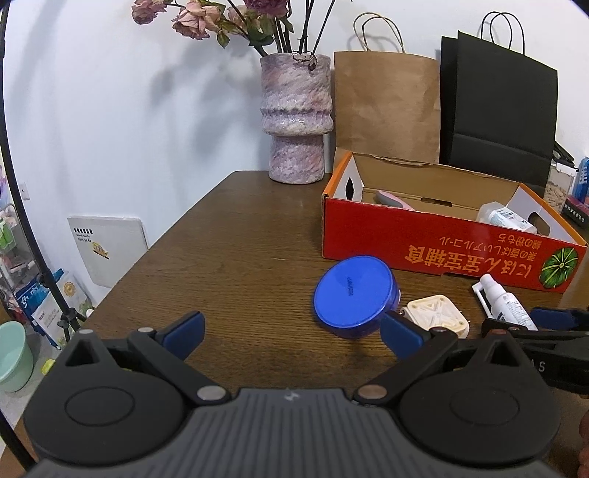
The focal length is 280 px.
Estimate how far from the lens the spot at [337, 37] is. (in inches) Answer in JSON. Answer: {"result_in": 16.6}
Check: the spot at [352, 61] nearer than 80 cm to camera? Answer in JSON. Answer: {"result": true}
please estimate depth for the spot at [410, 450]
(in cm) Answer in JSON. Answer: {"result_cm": 3.9}
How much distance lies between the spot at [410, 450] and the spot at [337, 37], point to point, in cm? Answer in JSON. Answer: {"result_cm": 59.4}
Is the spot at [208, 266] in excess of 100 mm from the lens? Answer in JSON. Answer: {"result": true}
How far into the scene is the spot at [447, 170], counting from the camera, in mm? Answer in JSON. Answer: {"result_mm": 389}
